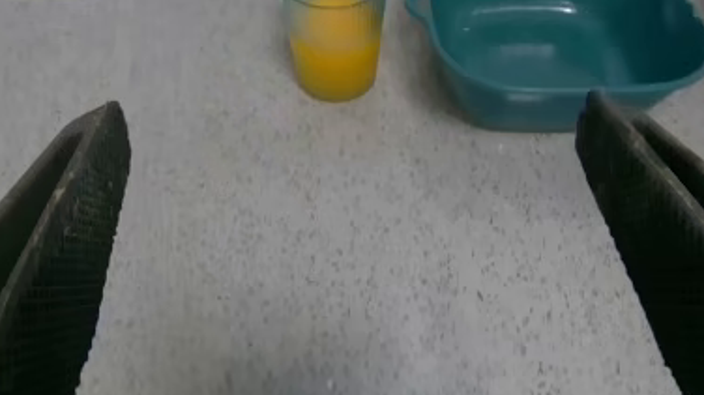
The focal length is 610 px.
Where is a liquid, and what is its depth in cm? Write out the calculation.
Location: (334, 38)
Endpoints: (293, 46), (379, 46)
Apparent span = 379 - 293 = 86 px
Physical span ~ 6.9 cm
Distance from the camera = focal length * physical span / apparent span = 610 * 6.9 / 86 = 48.9 cm
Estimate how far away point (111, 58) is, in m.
0.581
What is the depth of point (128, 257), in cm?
43.9
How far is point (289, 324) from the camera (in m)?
0.398
